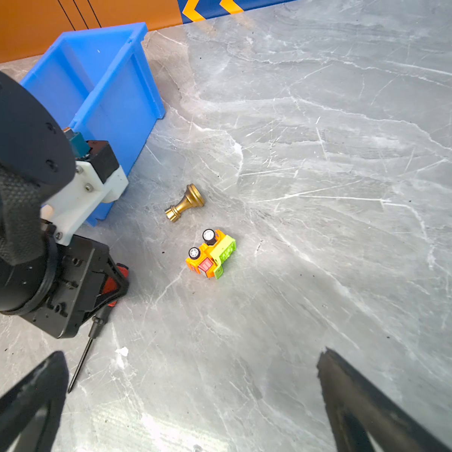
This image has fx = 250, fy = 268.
I want to know the distance between the gripper fingertips and the brass knob. A rough figure will do. 0.21 metres
In this wrist-cam shot, is the small orange-green toy truck on the left or the right side of the fingers? Right
Left or right of the claw is the blue bin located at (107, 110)? Left
